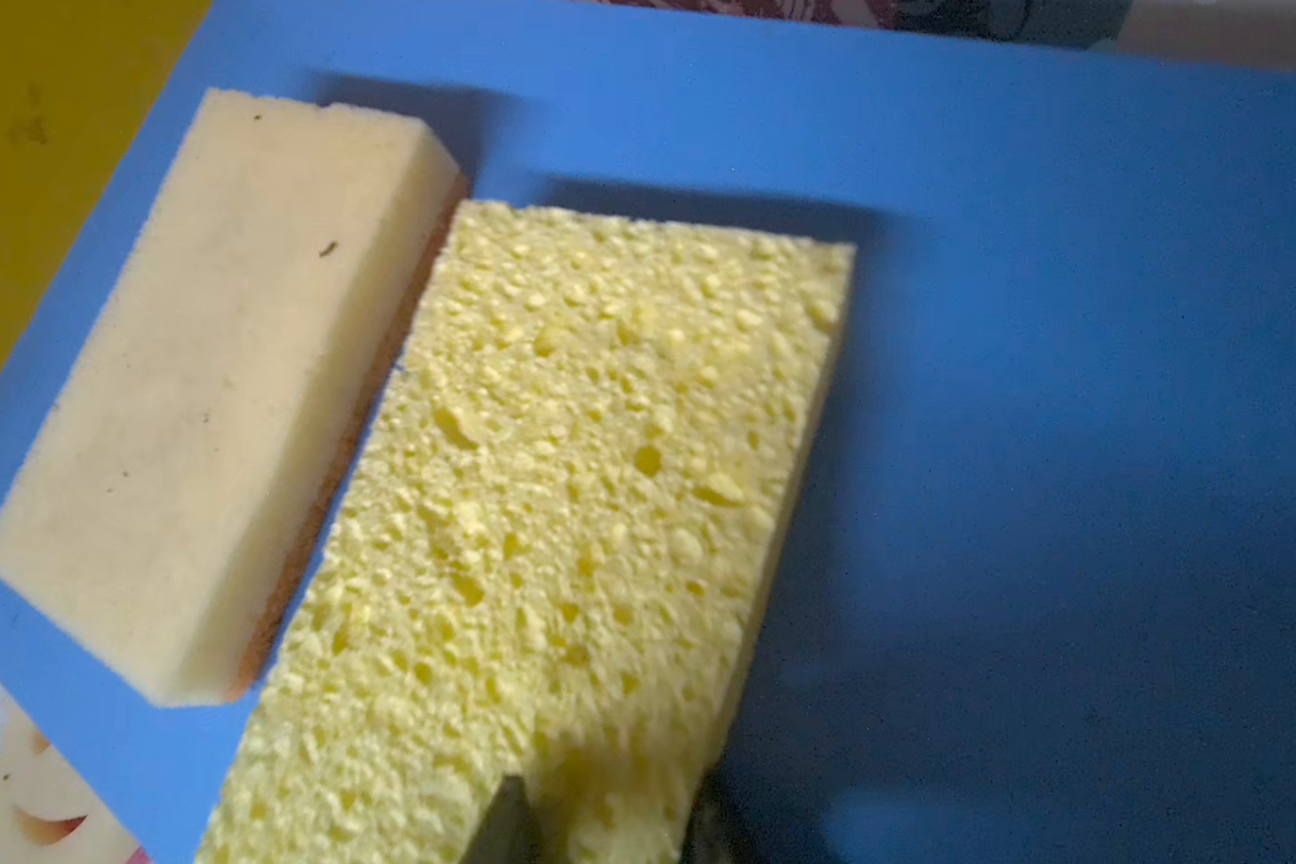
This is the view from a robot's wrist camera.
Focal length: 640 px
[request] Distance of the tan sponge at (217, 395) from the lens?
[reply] Roughly 12.9 cm.
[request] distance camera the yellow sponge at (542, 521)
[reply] Roughly 9.5 cm.
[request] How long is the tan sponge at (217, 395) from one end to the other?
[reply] Roughly 11.5 cm.
